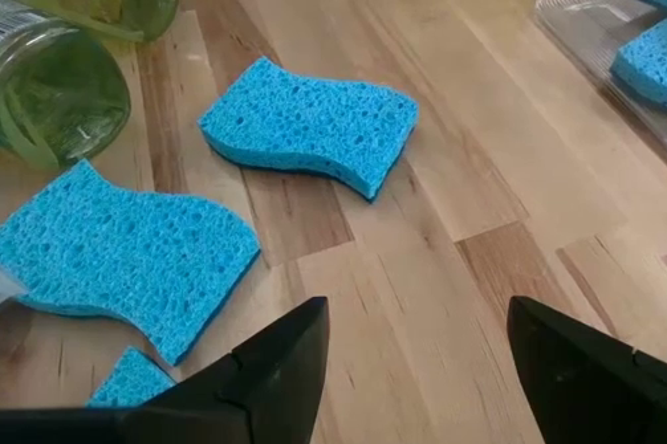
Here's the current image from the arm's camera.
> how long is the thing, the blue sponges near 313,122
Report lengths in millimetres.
I'd put the blue sponges near 313,122 at 107 millimeters.
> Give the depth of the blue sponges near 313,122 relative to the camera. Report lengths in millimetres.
The blue sponges near 313,122 sits about 230 millimeters away.
